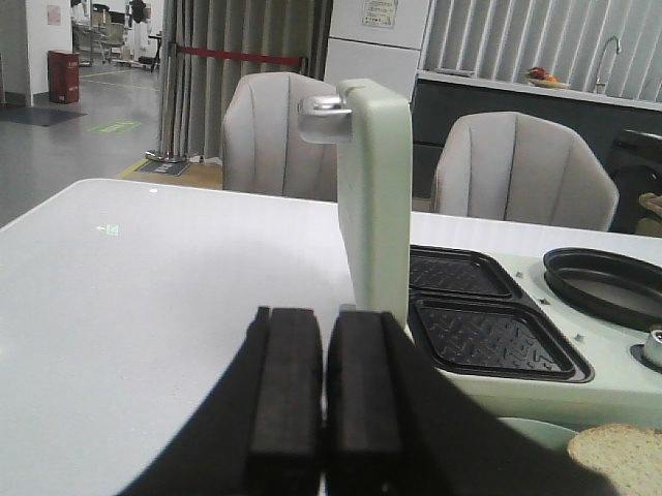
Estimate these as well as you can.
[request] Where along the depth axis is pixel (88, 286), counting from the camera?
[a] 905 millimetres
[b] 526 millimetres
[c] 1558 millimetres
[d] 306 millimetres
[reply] [b] 526 millimetres
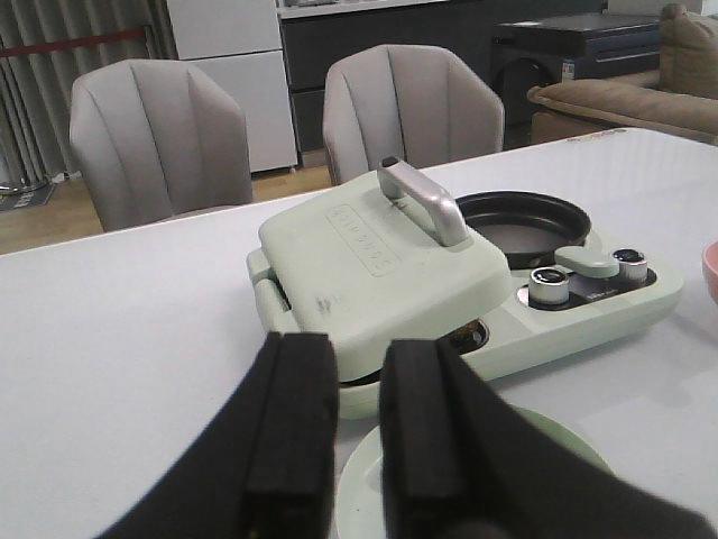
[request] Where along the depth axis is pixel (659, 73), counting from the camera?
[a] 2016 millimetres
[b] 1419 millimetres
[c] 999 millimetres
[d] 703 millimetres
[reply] [a] 2016 millimetres
